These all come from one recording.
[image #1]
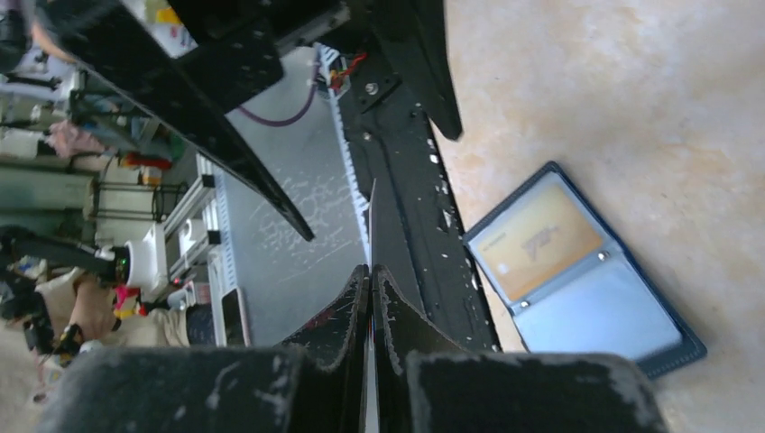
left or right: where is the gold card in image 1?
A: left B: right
B
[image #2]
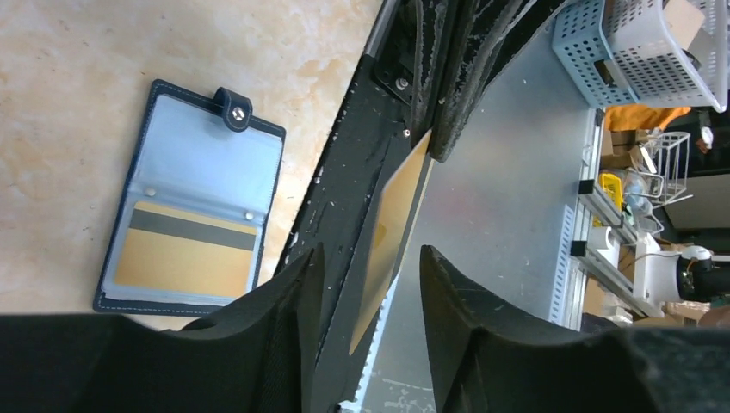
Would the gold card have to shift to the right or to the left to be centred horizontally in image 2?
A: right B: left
A
